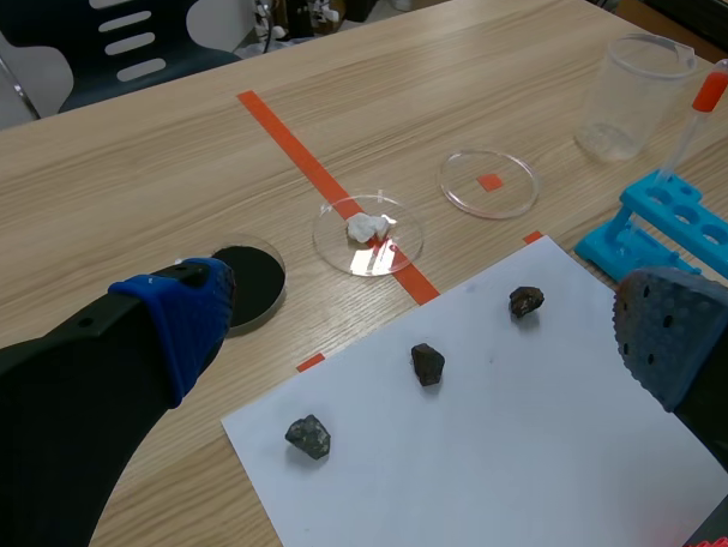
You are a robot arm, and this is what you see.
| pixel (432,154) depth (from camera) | 461mm |
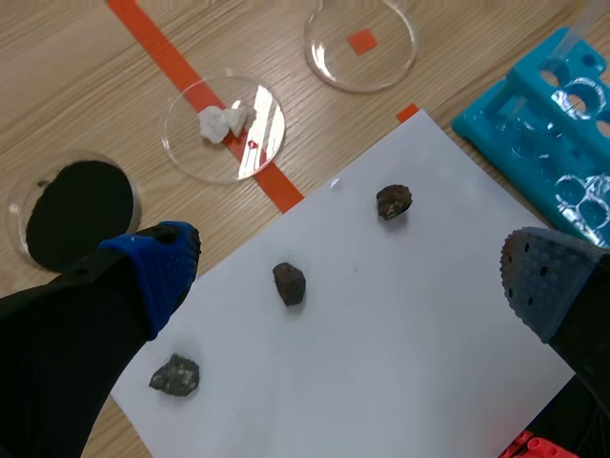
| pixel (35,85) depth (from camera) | 287mm |
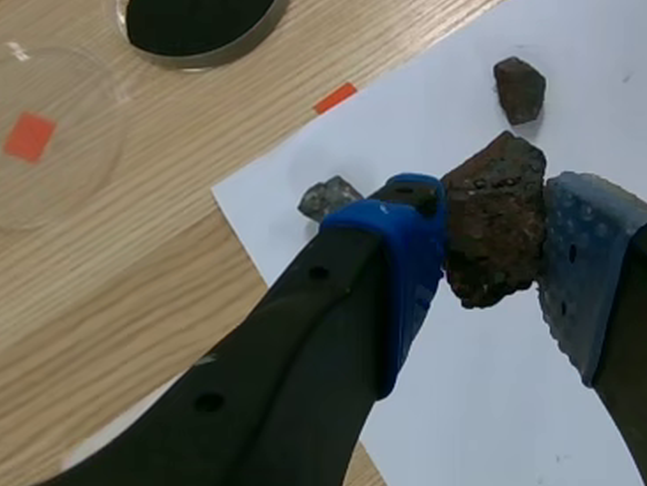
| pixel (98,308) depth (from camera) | 303mm |
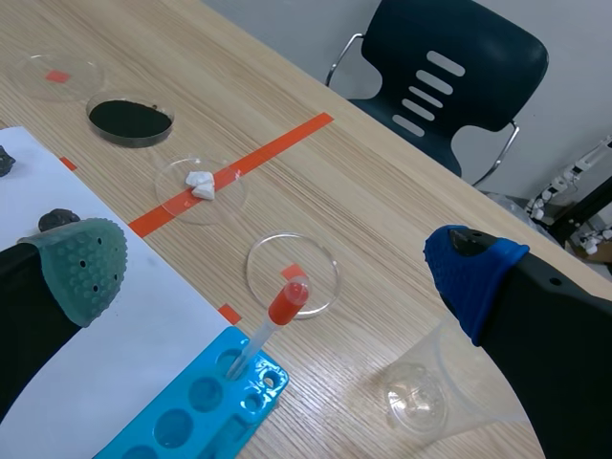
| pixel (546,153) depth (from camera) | 1559mm |
